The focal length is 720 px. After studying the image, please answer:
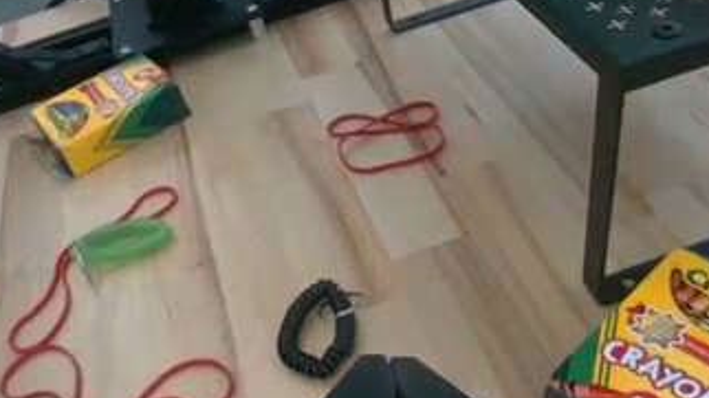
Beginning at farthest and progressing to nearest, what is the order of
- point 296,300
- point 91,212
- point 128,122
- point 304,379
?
point 128,122
point 91,212
point 296,300
point 304,379

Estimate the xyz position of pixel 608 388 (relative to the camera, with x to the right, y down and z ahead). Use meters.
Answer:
(0.099, 0.074, 0.276)

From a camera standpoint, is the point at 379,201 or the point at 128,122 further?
the point at 128,122

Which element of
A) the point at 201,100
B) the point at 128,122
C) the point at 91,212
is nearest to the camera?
the point at 91,212

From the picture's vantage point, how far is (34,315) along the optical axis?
40.4cm

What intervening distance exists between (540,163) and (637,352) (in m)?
0.16

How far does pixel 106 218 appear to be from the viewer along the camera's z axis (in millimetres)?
459

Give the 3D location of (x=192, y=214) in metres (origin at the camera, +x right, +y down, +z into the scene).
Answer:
(-0.102, 0.010, 0.446)

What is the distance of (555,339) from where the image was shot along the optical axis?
32.9 cm

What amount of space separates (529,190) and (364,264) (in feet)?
0.34

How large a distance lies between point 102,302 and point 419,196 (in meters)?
0.19

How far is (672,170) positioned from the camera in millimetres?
399

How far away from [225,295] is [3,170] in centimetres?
24.6

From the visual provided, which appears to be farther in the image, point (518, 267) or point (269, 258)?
point (269, 258)

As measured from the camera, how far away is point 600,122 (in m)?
0.28

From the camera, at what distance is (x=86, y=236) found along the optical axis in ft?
1.46

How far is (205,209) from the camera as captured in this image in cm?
44.8

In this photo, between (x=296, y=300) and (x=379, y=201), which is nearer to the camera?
(x=296, y=300)

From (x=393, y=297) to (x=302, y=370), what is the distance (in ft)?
0.20

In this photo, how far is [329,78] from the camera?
536mm

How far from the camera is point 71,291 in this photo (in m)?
0.41

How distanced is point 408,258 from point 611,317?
0.384 ft

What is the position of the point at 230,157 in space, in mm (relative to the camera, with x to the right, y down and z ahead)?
(-84, -27, 484)
